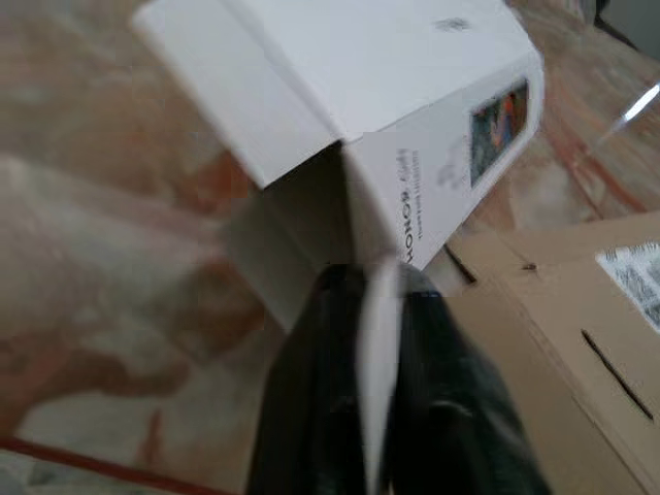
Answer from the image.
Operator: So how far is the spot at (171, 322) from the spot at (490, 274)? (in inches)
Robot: My estimate is 5.6 inches.
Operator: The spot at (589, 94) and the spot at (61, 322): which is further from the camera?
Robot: It would be the spot at (589, 94).
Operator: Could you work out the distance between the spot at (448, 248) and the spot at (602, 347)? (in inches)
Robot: Roughly 3.2 inches in a straight line.
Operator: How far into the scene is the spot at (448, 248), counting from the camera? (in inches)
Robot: Close to 8.1 inches.
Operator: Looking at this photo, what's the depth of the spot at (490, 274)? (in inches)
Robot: Estimated at 7.7 inches.
